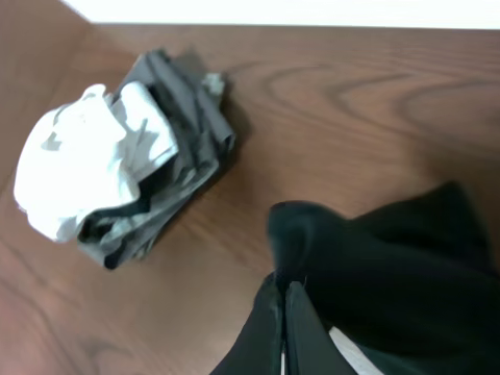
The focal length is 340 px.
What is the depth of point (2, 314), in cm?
63.8
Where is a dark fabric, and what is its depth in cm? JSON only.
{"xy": [406, 243], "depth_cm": 33.0}
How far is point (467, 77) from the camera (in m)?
0.369
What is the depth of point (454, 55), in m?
0.382
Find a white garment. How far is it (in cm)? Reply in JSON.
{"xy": [99, 145], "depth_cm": 41.0}
